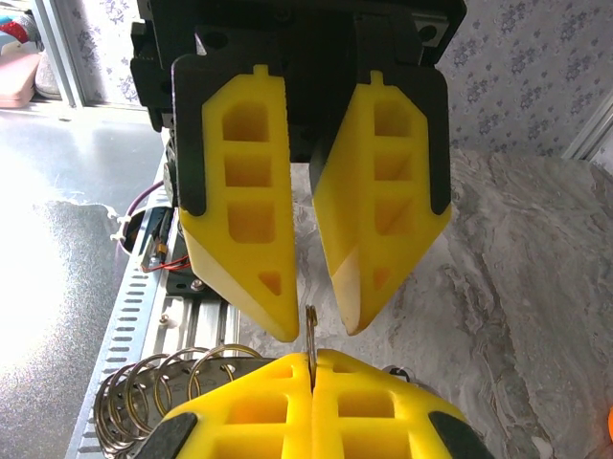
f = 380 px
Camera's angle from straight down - 45 deg
